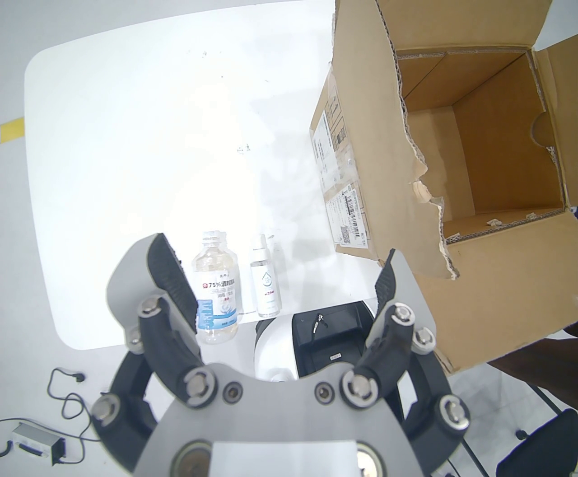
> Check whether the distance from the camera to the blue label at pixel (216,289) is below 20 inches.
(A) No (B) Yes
(B) Yes
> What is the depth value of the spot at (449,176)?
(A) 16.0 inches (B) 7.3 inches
(A) 16.0 inches
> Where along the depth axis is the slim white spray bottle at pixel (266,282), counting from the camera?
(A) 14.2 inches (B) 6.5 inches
(A) 14.2 inches
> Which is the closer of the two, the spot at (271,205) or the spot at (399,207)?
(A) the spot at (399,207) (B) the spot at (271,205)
(A) the spot at (399,207)
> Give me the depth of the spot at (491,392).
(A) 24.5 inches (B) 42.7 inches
(B) 42.7 inches
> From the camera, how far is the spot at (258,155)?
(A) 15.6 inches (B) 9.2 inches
(A) 15.6 inches
